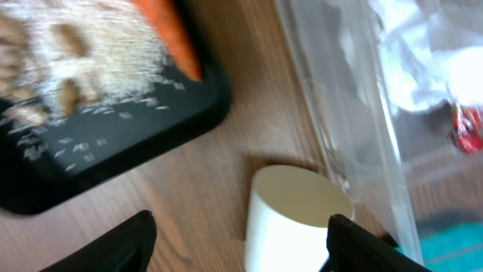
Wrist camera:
Input: Panning which way, left or right, would be a mistake if you want the carrot at pixel (x=158, y=10) centred in the shot?
Output: right
Input: Working up from the photo's lower edge, would the white cup at pixel (x=299, y=248) be met later than the carrot at pixel (x=158, y=10)?
Output: no
Input: Which direction, as seen by the camera, would carry the white cup at pixel (x=299, y=248) away from the carrot at pixel (x=158, y=10) rather than toward it: right or left?
Output: right
